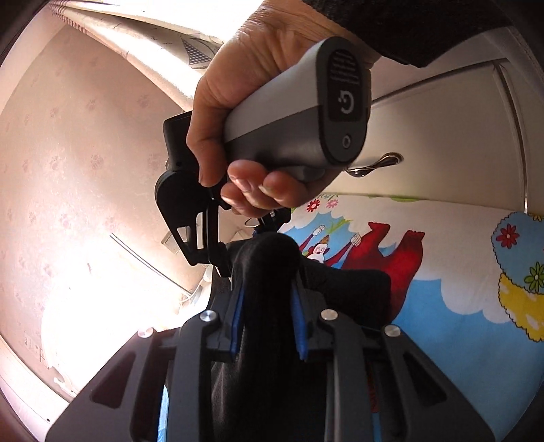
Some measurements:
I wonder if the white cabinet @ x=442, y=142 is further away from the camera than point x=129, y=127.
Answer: No.
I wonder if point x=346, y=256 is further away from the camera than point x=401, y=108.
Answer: Yes.
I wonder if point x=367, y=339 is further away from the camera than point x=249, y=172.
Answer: No.
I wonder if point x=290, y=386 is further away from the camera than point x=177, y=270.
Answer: No.
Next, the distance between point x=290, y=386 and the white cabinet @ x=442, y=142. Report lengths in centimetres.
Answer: 22.2
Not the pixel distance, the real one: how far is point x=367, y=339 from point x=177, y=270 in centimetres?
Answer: 97.3
